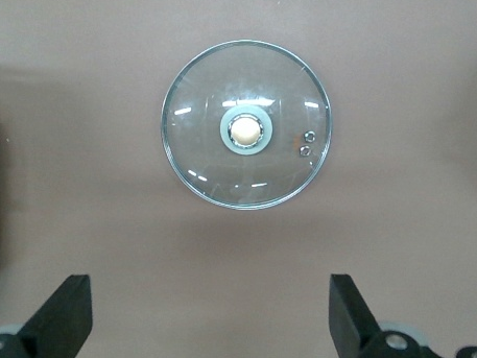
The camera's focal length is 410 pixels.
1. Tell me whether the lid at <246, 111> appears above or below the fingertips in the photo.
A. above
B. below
A.
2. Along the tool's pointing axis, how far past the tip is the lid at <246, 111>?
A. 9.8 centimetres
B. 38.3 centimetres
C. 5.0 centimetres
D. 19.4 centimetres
B.
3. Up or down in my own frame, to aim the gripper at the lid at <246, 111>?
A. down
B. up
B.
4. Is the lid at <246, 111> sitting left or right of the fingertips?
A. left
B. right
B.
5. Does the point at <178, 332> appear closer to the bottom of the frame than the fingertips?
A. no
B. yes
B.
